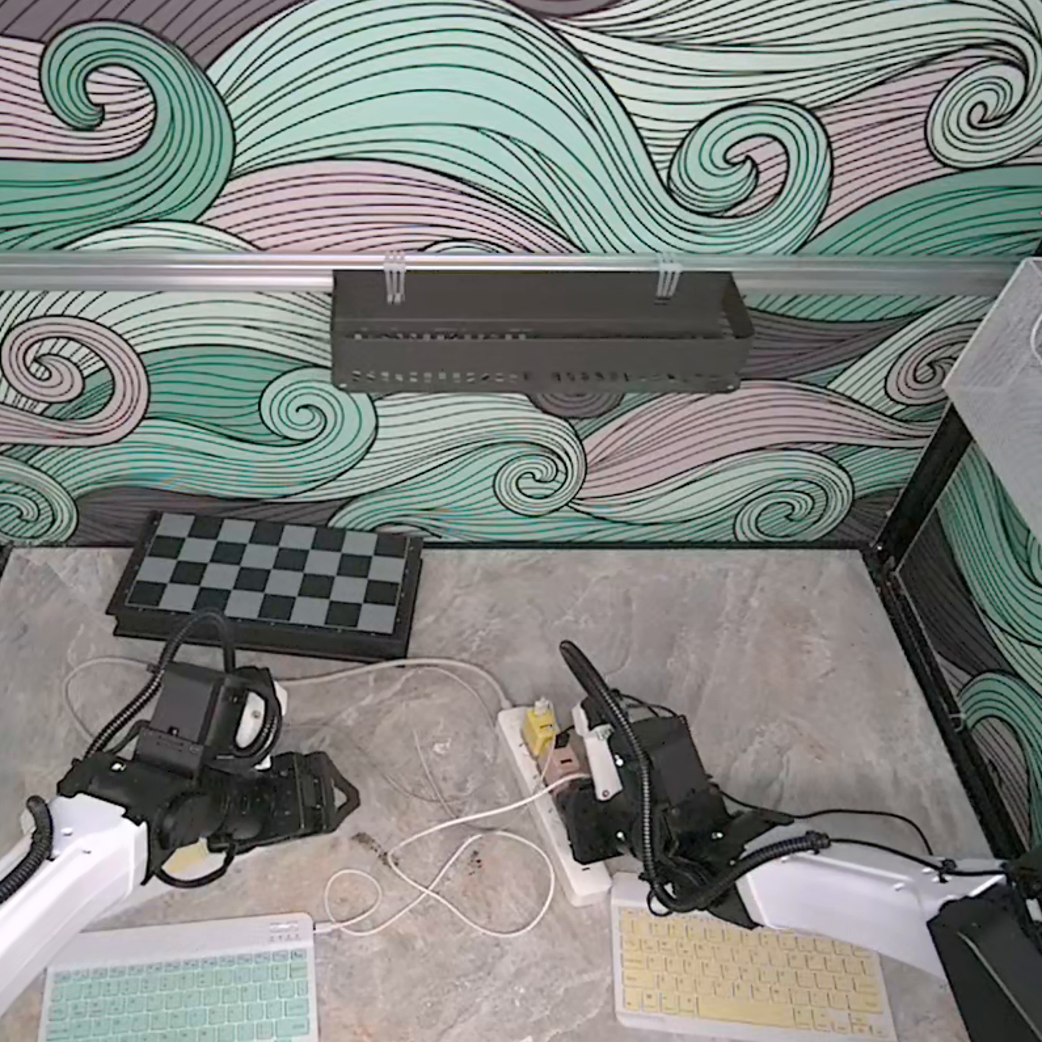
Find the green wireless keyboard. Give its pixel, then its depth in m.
(237, 999), 0.865 m
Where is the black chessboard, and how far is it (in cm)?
(277, 579), 115.7 cm
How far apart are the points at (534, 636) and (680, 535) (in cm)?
27.7
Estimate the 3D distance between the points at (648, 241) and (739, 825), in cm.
60.2
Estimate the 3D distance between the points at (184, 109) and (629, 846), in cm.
76.5
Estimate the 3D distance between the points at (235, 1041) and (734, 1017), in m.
0.448
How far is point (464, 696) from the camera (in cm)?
108.6
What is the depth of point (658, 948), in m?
0.894
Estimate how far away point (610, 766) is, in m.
0.745
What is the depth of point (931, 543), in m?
1.202
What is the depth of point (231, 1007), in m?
0.863
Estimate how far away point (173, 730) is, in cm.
67.2
